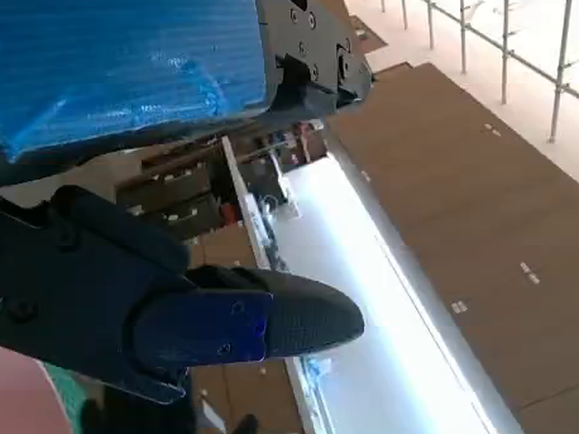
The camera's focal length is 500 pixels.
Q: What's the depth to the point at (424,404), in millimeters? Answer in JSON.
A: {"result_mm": 2167}
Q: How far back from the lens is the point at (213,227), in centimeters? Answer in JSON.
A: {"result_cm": 312.6}
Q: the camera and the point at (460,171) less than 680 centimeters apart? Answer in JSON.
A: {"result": true}
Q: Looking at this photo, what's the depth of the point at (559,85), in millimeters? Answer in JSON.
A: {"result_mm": 3421}
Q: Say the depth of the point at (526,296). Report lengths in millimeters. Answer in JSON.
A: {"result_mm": 2112}
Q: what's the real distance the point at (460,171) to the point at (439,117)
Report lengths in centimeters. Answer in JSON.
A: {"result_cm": 57.0}
